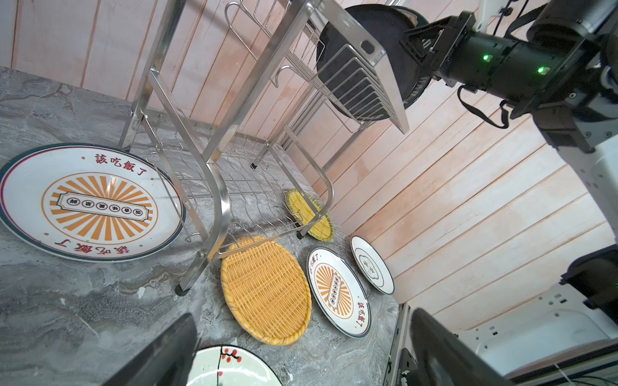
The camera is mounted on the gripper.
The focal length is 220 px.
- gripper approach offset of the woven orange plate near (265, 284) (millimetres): 210
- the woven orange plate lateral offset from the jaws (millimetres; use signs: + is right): -61
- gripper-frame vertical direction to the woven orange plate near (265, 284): down
